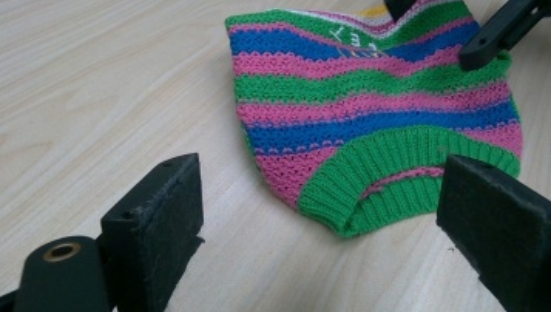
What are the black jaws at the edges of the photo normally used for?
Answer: They are normally used for gripping and holding things.
Would you say the green hem at [365, 192] lies more than 3 inches from where the camera is?
Answer: yes
How far is pixel [331, 40] from where the picture was taken?
Answer: 7.9 inches
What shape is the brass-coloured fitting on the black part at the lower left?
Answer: A round ring
Depth check: which is nearer the camera, pixel [491, 193] or pixel [192, 17]?
Answer: pixel [491, 193]
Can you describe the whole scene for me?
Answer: A knitted item with pink, blue and green stripes lies on a pale surface with a wood-grain look. It has a curved, ribbed green edge. Black gripper parts reach in from the lower left and the right side.
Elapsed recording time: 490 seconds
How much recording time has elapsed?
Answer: The elapsed recording time is 490 seconds.
Looking at this photo, what's the depth of pixel [34, 5]?
Answer: 9.5 inches
